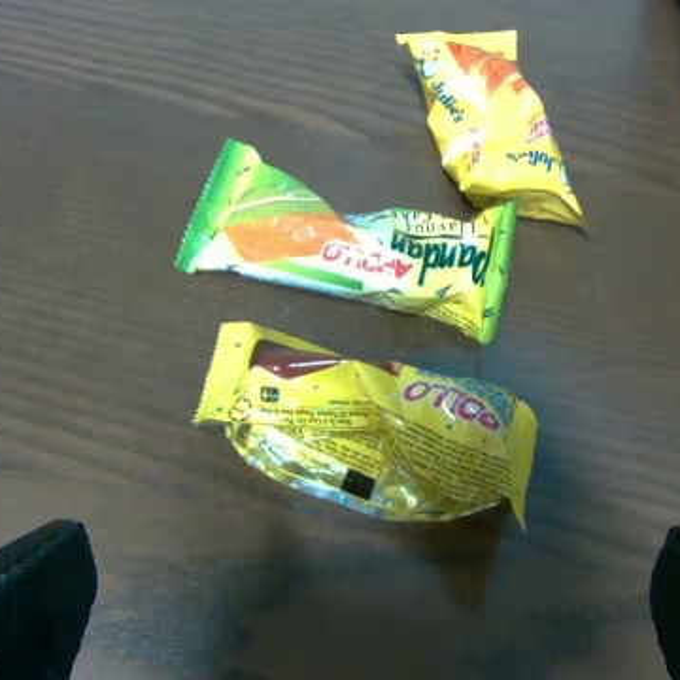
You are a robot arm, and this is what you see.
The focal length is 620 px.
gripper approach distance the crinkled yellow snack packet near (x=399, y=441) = 8.2cm
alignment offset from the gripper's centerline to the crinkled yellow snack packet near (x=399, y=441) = right: 1.0cm, down: 3.6cm
